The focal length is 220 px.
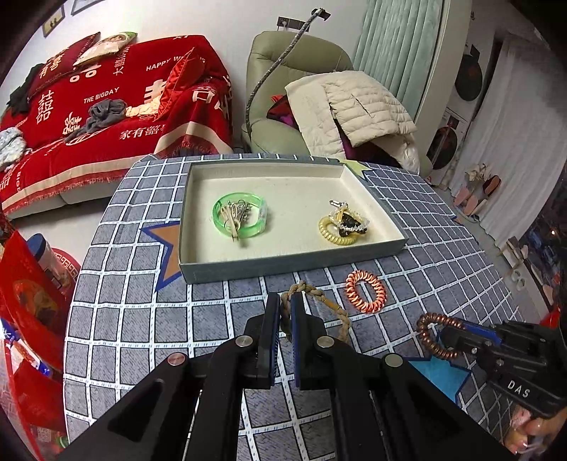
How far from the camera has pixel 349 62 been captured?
3.468 ft

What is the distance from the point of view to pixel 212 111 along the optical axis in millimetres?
711

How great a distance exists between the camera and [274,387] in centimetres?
15.7

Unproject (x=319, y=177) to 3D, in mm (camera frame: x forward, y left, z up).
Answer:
(407, -64, 126)

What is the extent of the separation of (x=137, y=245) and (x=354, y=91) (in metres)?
0.792

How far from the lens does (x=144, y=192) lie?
0.301 meters

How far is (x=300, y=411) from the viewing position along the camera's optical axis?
14.4 centimetres

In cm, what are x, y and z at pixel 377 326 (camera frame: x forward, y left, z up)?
(21.2, -10.0, -9.2)

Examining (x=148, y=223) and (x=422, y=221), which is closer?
(x=148, y=223)

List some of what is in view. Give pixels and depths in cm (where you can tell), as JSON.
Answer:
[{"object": "pale green armchair", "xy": [276, 71]}, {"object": "orange-and-white coil band", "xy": [366, 292]}, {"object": "shallow grey tray", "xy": [284, 268], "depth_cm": 23.3}, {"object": "clear green bangle", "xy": [239, 220]}, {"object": "braided tan cord bracelet", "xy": [321, 301]}, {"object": "grey-blue checked cloth", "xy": [142, 301], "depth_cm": 18.5}]

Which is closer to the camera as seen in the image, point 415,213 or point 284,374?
point 284,374

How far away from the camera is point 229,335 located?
18.4 centimetres

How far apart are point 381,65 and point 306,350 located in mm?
1708

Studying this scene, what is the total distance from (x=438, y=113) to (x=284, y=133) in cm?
121.5

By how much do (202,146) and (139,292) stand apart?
77.6 cm

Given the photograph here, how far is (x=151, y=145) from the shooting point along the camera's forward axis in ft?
2.397

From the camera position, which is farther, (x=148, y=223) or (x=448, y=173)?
(x=448, y=173)

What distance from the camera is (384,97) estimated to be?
0.654 metres
